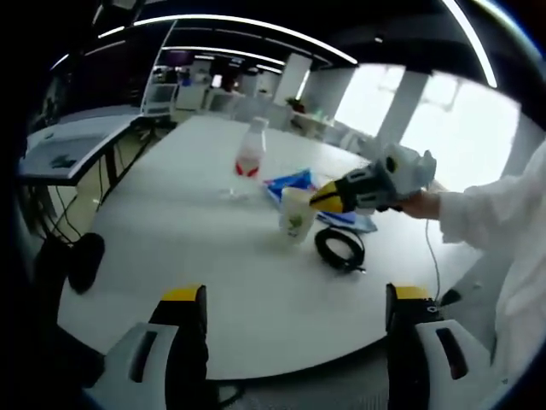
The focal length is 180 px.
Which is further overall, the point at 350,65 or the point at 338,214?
the point at 350,65

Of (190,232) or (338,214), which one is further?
(338,214)

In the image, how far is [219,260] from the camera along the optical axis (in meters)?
0.250

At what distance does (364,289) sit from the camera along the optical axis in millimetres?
291

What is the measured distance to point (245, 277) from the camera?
244mm

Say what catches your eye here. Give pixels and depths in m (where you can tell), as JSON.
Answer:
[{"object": "blue packet", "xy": [293, 183]}, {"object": "cup", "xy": [294, 214], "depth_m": 0.289}, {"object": "white table", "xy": [213, 282], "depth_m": 0.218}, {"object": "red label", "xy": [253, 171], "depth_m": 0.338}, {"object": "coiled black cable", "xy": [341, 248]}, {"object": "dark stool", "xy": [85, 260]}]

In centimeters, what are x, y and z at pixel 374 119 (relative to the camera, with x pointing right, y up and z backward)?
(168.5, 182.1, -303.5)

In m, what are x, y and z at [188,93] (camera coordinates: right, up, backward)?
(-2.756, 3.134, -3.559)

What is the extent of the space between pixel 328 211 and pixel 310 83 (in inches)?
256.72

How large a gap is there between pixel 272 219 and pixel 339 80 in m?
5.308

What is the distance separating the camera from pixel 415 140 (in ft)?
7.270

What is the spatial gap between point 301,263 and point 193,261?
0.580 ft

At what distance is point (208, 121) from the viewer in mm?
854

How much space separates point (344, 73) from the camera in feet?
12.463

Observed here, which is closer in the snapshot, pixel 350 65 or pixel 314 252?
pixel 314 252

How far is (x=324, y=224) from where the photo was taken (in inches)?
16.55

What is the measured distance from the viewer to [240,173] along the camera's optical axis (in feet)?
1.105

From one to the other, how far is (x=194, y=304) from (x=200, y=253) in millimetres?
191
